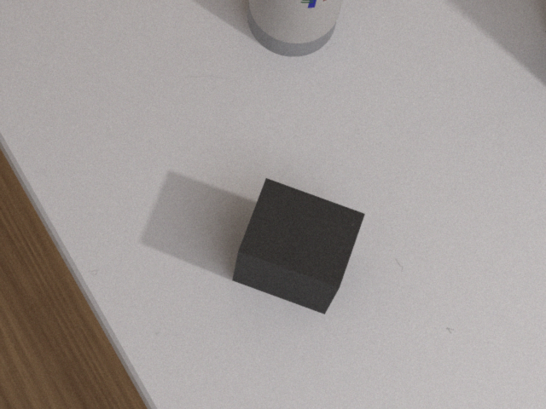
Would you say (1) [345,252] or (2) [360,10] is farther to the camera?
(2) [360,10]

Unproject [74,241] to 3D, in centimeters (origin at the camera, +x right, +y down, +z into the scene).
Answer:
(-9.0, 1.7, 53.8)

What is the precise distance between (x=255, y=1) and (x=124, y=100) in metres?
0.077

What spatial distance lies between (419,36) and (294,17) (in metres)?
0.079

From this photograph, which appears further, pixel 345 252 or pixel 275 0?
pixel 275 0

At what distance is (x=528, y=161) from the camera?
0.569 metres

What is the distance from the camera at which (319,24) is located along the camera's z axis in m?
0.548

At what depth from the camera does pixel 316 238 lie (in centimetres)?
49.7

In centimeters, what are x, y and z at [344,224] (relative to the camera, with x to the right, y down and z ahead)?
(3.0, 0.8, 50.0)

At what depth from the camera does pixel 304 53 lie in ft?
1.883

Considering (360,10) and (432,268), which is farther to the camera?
(360,10)

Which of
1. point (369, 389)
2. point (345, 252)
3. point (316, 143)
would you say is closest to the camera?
point (345, 252)

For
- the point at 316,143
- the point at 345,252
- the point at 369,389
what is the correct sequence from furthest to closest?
the point at 316,143 → the point at 369,389 → the point at 345,252

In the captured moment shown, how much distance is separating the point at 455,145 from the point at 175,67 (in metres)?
0.140

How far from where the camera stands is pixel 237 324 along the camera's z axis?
532 millimetres

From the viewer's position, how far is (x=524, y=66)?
0.585m

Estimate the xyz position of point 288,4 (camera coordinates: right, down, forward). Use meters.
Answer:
(0.007, -0.089, 0.527)

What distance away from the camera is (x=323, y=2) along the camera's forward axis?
0.527 metres

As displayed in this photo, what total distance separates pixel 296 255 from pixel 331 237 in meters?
0.017

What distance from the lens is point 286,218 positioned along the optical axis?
1.635 ft

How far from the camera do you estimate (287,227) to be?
1.631 ft

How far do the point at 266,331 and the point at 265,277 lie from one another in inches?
1.22

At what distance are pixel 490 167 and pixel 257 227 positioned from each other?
0.134 metres
